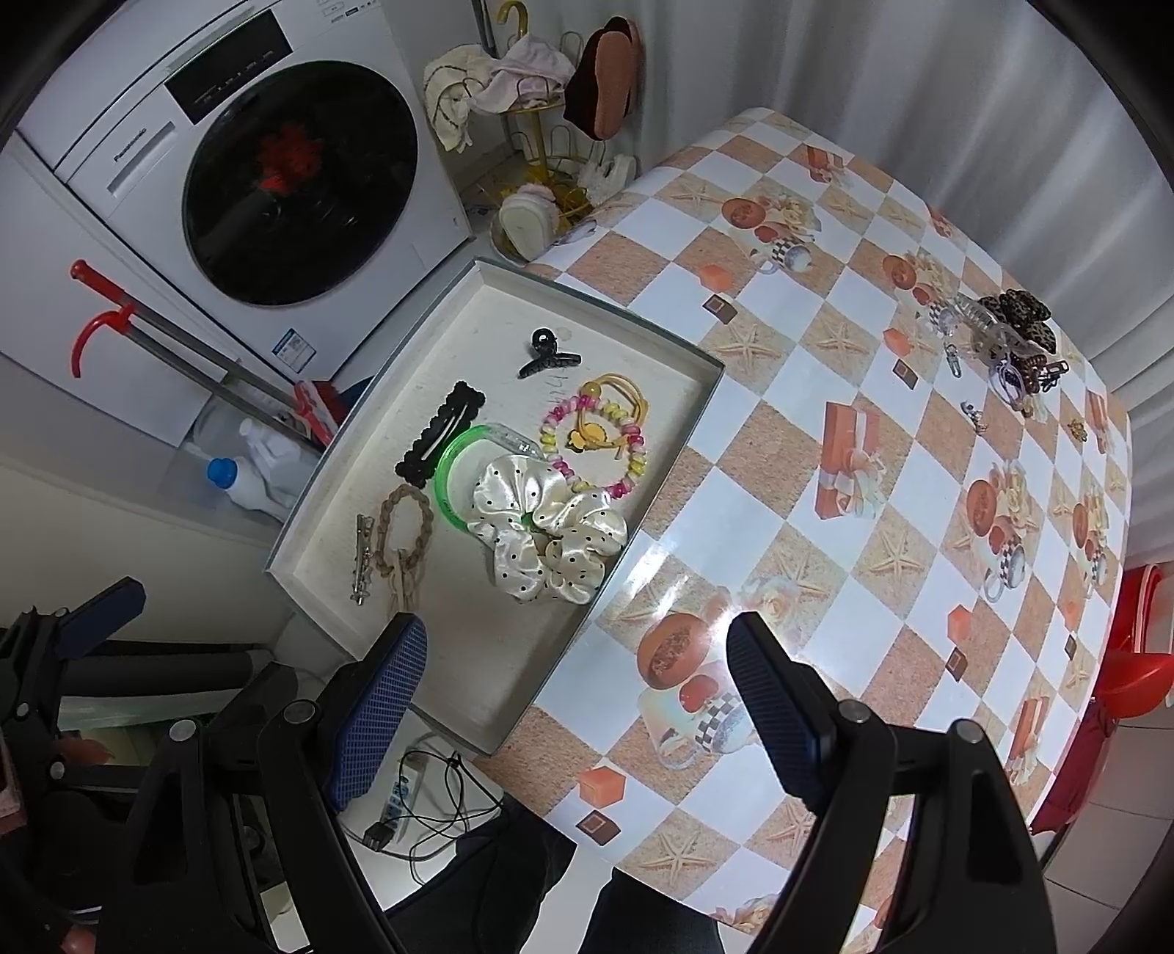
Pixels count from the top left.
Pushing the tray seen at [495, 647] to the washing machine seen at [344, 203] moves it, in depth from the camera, farther
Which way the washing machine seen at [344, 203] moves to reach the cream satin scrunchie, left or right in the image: right.
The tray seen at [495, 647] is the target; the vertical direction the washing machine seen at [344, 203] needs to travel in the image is down.
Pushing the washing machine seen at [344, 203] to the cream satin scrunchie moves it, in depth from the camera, closer
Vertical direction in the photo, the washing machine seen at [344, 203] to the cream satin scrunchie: down.
